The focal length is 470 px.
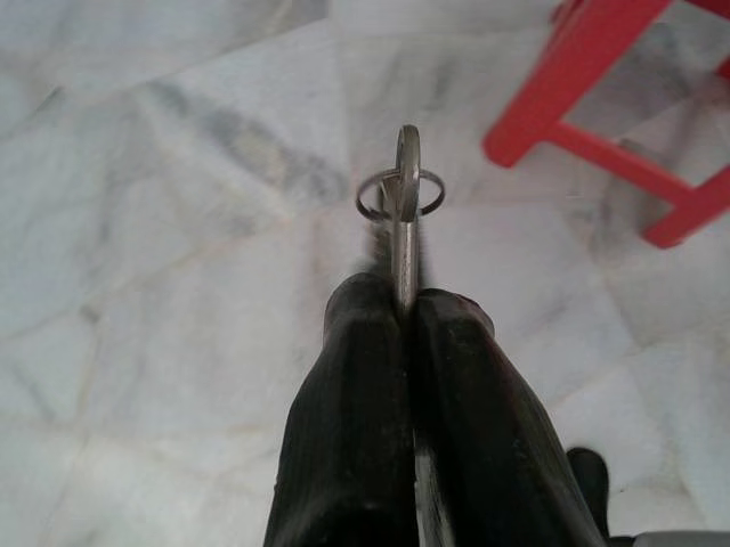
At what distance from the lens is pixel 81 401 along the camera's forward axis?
640mm

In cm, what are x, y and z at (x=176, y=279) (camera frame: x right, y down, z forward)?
(-28.0, 1.4, 68.5)

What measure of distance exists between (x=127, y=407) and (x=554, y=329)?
61.7cm

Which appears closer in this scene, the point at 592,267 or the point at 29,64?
the point at 592,267

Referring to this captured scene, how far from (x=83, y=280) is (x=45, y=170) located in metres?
0.230

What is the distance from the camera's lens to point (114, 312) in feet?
2.216

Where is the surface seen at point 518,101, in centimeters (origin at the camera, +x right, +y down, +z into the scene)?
(21.5, -23.7, 65.1)

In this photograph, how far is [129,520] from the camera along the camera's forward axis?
60.4 centimetres

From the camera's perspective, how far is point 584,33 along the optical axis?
19.26 inches

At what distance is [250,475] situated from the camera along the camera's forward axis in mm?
620

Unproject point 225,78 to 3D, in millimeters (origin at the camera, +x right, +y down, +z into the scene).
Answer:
(-238, -326, 783)

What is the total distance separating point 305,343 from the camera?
0.665 metres

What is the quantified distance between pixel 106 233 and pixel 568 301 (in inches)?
28.08

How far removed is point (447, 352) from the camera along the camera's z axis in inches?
2.61

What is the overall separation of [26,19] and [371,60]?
62.8 cm

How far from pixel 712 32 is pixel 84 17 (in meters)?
1.160

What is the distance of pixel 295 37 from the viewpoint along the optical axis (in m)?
0.802

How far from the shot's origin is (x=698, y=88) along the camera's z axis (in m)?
0.845

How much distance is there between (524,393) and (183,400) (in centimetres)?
66.0

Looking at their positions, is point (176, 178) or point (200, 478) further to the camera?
point (176, 178)
